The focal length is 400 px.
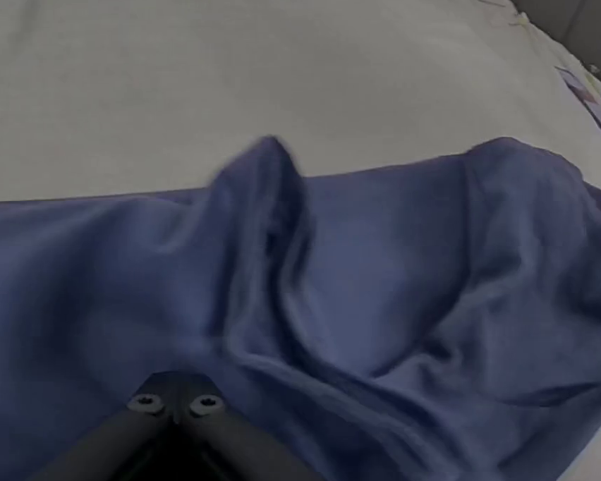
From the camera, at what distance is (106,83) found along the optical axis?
0.665ft

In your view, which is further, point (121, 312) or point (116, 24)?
point (116, 24)

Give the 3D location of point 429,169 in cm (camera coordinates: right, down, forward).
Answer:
(7.1, -3.6, 21.0)

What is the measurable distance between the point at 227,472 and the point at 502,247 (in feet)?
0.51

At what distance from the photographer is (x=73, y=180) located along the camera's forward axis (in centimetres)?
15.5

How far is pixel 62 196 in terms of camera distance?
0.483 feet

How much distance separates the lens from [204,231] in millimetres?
143

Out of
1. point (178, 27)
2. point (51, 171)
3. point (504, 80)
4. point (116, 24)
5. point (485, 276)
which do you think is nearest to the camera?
point (51, 171)

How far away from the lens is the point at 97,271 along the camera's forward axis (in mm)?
123

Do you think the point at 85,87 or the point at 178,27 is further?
the point at 178,27

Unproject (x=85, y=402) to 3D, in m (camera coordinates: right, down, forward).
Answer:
(-0.062, 0.051, 0.103)

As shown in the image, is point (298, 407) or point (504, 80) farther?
point (504, 80)

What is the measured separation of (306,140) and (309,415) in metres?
0.16

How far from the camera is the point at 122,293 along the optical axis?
0.407 ft

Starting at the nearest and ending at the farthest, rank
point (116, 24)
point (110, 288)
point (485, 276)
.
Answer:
1. point (110, 288)
2. point (485, 276)
3. point (116, 24)

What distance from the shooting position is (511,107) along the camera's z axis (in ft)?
1.31

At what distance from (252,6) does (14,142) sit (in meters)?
0.28

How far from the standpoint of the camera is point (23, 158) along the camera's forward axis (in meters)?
0.15

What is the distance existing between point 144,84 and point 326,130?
0.378ft

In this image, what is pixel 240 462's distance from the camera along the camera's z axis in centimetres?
7.1

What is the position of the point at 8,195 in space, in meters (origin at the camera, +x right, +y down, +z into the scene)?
(-0.122, -0.018, 0.137)

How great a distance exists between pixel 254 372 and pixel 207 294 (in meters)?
0.03

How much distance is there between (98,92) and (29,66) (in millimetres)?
56
